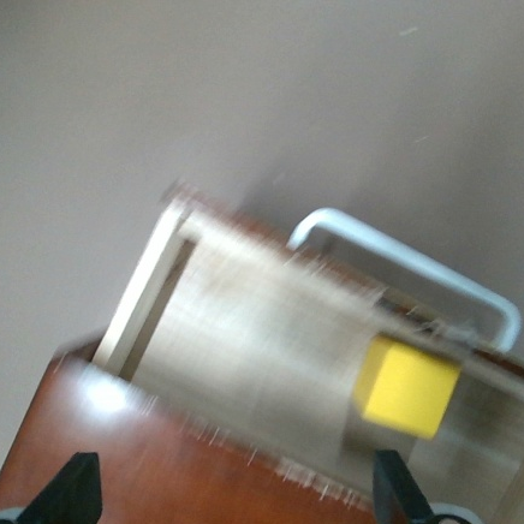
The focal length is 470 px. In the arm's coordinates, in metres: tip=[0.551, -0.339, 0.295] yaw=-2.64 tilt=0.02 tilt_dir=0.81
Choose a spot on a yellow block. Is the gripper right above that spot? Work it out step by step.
Yellow block: at (403, 389)
Spot straight below the gripper: (255, 357)
Error right in the image ≈ 0.097 m
Error up in the image ≈ -0.016 m
Image right, in the arm's axes = (cos(yaw), sin(yaw)) = (cos(-2.64), sin(-2.64)) = (-0.877, -0.481)
Image up, in the arm's axes = (-sin(yaw), cos(yaw)) = (0.481, -0.877)
Move = error right × image right + error up × image up = 0.097 × (-0.877, -0.481) + (-0.016) × (0.481, -0.877) = (-0.093, -0.033) m
Target = tip + move = (0.551, -0.339) + (-0.093, -0.033) = (0.458, -0.372) m
Distance to move = √((-0.093)² + (-0.033)²) = 0.099 m
Lined up (within 0.02 m)? 0.099 ≥ 0.02, so no
